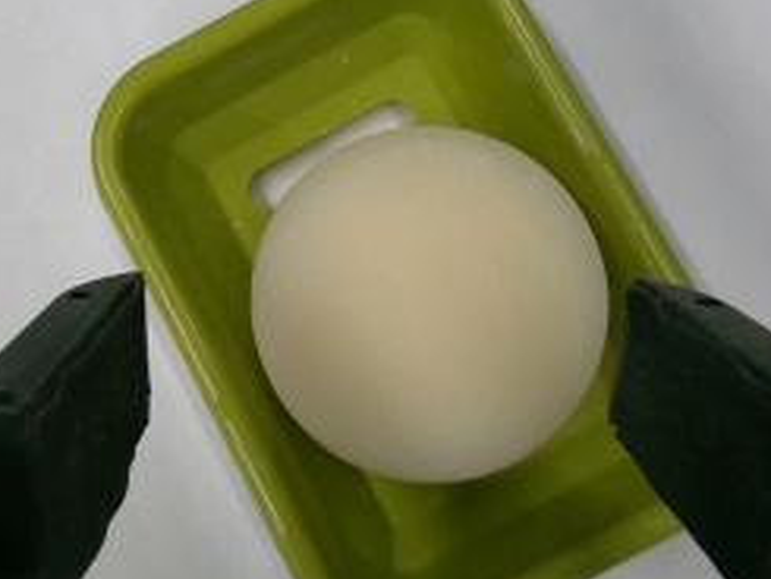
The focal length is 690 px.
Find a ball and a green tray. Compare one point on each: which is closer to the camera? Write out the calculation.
Ball: pixel (429, 303), depth ~ 12.0 cm
Green tray: pixel (168, 124), depth ~ 14.8 cm
Depths: 12.0 < 14.8
Closer to the camera: ball
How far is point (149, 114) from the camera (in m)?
0.142
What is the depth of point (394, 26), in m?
0.153
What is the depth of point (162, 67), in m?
0.137
